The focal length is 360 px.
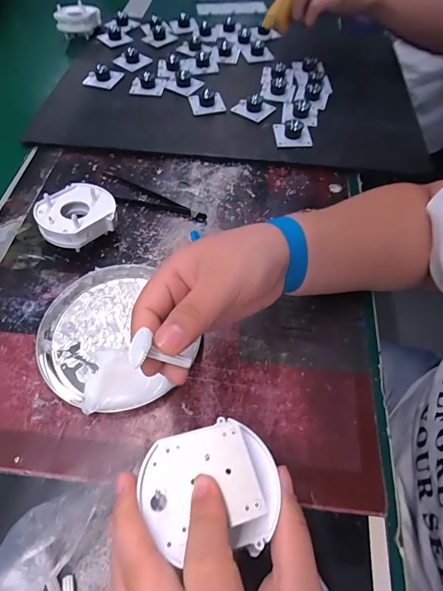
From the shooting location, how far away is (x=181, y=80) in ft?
1.626

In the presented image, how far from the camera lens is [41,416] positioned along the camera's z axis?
0.877 ft

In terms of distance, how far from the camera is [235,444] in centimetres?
18.0

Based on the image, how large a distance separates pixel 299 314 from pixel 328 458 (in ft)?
0.387

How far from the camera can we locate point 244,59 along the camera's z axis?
0.551m

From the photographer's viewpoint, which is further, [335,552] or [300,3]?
[300,3]

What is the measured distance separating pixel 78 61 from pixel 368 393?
2.107 feet

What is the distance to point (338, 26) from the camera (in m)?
0.550

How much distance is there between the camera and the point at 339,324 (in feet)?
1.030

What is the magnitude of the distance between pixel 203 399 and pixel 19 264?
21.8 centimetres

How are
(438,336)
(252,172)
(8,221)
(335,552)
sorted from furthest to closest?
(438,336) > (252,172) > (8,221) > (335,552)

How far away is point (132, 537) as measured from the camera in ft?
0.516

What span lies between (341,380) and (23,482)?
24.1cm

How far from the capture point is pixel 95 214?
334mm

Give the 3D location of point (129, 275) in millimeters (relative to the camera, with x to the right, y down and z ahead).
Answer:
(-85, -18, 334)

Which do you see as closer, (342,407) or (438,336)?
(342,407)

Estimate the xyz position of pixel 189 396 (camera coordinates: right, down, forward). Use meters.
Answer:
(-0.025, 0.078, 0.277)

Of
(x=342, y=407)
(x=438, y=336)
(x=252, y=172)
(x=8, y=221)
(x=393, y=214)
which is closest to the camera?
(x=342, y=407)

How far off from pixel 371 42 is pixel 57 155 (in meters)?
0.540

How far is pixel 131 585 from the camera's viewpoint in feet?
0.484

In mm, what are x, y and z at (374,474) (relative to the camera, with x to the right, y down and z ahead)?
(108, 126, 253)

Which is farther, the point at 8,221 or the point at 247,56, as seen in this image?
the point at 247,56

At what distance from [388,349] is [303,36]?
50.3cm
